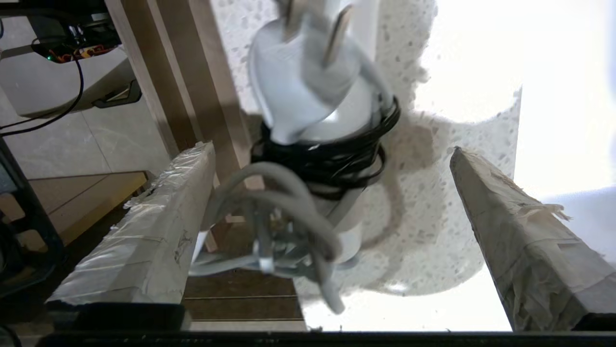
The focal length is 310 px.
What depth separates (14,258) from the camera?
13.94 inches

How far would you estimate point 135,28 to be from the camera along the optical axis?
51.0cm

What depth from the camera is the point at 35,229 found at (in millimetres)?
367

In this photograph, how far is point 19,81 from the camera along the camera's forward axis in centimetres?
82.9

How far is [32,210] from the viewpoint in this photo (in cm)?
36.0

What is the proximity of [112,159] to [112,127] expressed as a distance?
14.0 centimetres

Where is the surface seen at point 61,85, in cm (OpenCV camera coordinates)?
(-66.4, -23.8, 82.3)

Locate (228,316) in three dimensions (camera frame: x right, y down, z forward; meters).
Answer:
(-0.168, 0.293, 0.639)

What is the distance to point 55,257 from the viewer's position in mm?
378

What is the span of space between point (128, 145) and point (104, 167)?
0.168 meters

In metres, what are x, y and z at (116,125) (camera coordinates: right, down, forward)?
(-0.713, -0.180, 1.136)

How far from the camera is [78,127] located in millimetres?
1162

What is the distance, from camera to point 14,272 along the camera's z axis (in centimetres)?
35.8

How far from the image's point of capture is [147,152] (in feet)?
3.868

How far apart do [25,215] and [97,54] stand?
58.2cm

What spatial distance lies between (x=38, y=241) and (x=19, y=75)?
72.5cm
